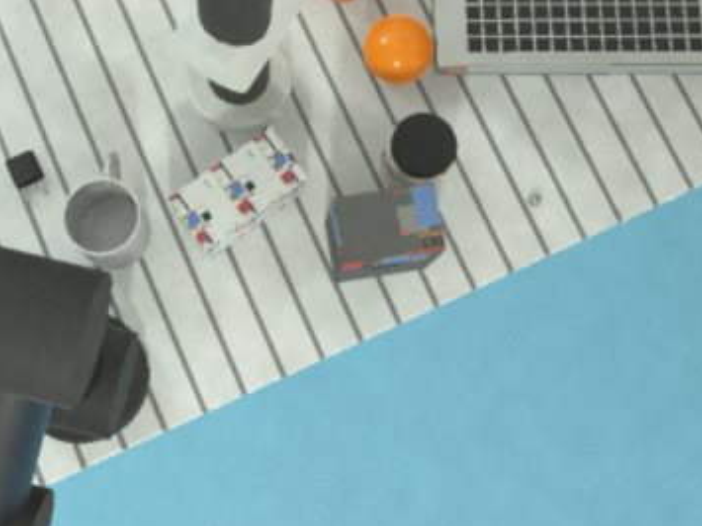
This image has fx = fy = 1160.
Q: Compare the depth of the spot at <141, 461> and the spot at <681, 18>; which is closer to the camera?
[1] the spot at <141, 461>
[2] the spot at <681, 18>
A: 2
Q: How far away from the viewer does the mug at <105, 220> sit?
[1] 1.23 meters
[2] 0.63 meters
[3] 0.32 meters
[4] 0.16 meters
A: 1
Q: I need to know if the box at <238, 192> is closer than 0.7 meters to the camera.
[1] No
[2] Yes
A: 1
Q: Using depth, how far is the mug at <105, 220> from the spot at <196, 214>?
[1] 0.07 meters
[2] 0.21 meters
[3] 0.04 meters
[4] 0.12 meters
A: 4
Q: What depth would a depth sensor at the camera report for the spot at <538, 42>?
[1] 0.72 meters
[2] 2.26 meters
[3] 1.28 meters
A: 3
